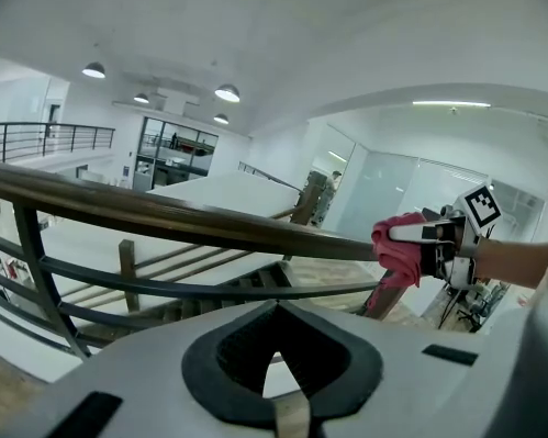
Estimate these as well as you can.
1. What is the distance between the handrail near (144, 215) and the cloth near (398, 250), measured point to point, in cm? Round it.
46
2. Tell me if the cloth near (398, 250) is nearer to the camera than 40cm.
yep
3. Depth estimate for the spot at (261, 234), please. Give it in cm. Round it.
38
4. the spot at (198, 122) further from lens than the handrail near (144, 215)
yep
